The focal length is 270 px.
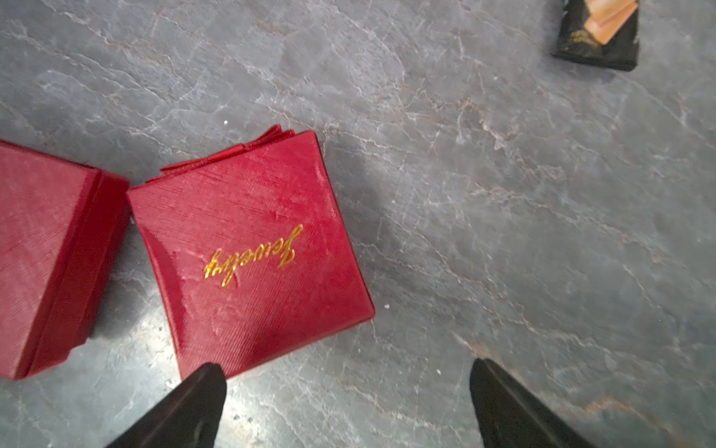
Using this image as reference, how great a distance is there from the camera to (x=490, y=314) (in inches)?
6.47

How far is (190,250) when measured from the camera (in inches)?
4.31

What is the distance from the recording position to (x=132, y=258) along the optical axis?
139mm

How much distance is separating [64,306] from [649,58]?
0.368 metres

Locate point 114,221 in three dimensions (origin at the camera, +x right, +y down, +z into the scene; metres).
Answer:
(-0.119, -0.001, 0.123)

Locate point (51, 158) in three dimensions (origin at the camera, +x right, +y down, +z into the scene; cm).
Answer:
(-12.9, -2.6, 10.5)

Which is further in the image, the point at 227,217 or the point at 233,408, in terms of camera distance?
the point at 233,408

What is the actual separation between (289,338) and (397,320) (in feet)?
0.226

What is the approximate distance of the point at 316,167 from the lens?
0.119m

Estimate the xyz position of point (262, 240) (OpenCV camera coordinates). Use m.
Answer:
(-0.042, 0.007, 0.114)

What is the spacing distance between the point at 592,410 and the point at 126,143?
0.312m

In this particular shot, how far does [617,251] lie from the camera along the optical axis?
0.585 ft

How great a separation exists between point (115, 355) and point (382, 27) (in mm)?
234

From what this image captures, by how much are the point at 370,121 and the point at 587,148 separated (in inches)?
5.74

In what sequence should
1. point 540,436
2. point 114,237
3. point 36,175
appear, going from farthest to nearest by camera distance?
point 114,237, point 36,175, point 540,436

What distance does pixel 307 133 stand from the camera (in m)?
0.120

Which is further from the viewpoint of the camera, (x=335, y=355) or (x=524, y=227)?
(x=524, y=227)

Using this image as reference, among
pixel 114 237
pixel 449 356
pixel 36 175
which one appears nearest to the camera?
pixel 36 175

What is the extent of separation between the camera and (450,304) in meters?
0.161

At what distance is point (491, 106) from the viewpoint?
0.569 feet

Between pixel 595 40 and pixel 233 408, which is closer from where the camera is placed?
pixel 233 408

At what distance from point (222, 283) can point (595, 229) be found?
22.2cm

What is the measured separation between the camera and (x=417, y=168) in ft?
0.539
